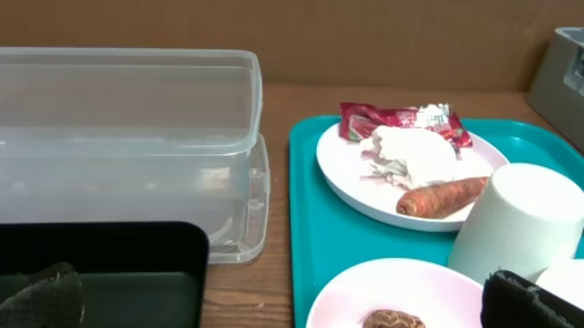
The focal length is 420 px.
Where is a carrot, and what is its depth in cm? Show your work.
Location: (434, 201)
Opposite edges: (439, 185), (446, 215)
Span in the image = sqrt((446 - 439)^2 + (215 - 185)^2) = 31 px
Real span: about 2.6 cm
Distance from the camera = focal length * real span / span in the image = 420 * 2.6 / 31 = 35.2 cm
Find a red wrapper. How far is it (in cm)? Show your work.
Location: (362, 117)
Opposite edges: (340, 124), (462, 126)
Span in the image = sqrt((462 - 340)^2 + (126 - 124)^2) = 122 px
Real span: about 12.9 cm
Distance from the camera = focal length * real span / span in the image = 420 * 12.9 / 122 = 44.4 cm
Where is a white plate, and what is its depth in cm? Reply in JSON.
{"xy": [370, 195], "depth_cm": 38.6}
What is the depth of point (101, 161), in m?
0.267
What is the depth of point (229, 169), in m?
0.276
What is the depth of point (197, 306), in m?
0.269
